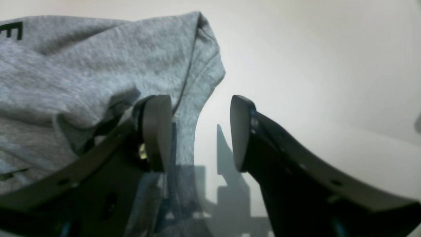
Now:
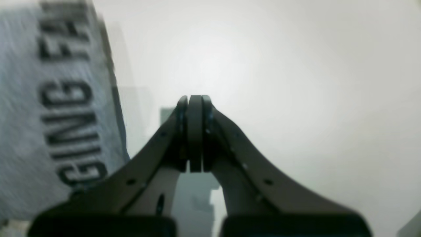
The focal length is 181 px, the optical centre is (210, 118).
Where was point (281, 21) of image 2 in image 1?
out of view
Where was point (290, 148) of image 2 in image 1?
[245, 33]
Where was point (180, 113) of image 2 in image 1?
on the gripper
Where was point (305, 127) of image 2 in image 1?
[254, 10]
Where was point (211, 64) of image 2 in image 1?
out of view
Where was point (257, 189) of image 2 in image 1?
on the gripper
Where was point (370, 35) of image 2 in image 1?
out of view
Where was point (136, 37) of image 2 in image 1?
out of view
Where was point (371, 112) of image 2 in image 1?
out of view
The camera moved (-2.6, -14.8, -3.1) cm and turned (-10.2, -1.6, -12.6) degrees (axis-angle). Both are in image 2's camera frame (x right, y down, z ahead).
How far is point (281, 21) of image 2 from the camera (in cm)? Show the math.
Same point in image 1: out of view, so can't triangulate
Depth ≈ 18.7 cm
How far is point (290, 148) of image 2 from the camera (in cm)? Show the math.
Same point in image 1: (245, 33)
Lens distortion: small
Without the rotation = (245, 33) rotated by (10.2, 1.6, 12.6) degrees = (278, 1)
Shift in y = 1 - 148 = -147 px
Pixels from centre = 1 - 118 = -117 px
Depth = (focal length * move down - pixels from centre * move ahead) / shift = (181 * (-14.8) - (-117) * (-3.1)) / (-147) = (-2678.8 - 362.7) / (-147) = -3041.5 / (-147) = 20.7 cm
